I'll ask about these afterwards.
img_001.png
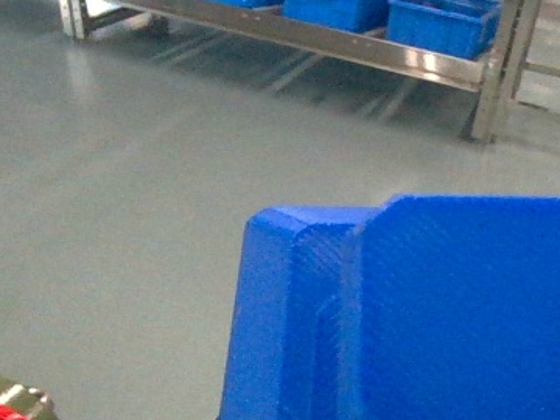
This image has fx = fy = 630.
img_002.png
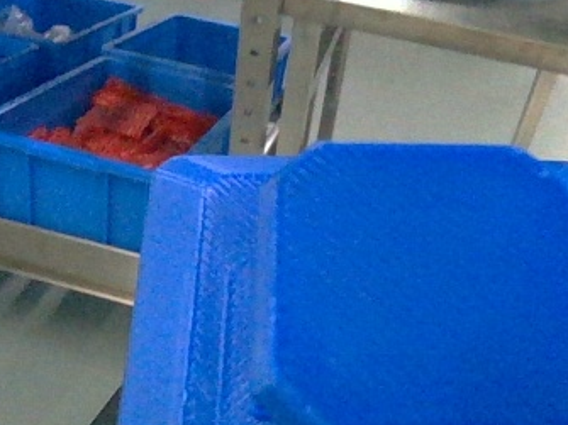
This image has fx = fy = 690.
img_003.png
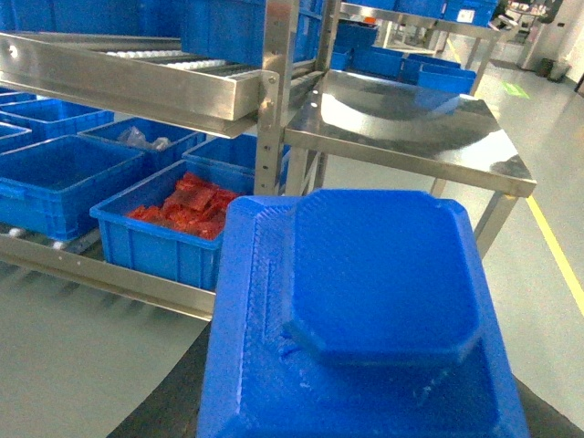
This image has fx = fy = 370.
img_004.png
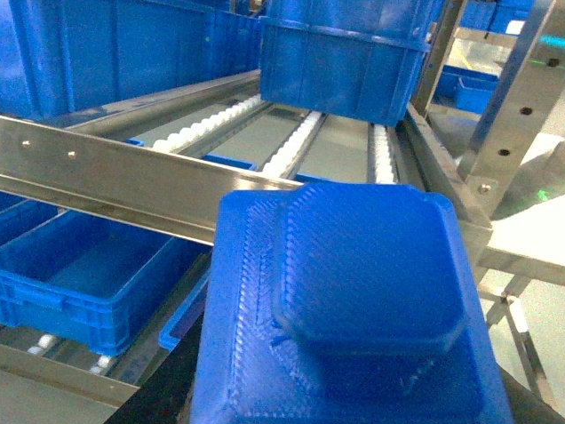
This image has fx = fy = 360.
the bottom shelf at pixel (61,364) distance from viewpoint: 73 centimetres.
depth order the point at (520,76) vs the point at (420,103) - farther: The point at (420,103).
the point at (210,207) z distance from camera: 39 centimetres.
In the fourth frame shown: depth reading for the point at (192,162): 37 centimetres.
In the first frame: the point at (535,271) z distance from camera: 6 centimetres.
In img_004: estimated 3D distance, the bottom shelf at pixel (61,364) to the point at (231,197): 85 centimetres.
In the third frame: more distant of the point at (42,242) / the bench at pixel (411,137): The point at (42,242).
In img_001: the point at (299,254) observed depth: 7 centimetres.
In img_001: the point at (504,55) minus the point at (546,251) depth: 230 centimetres.
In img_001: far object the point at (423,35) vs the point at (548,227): The point at (423,35).
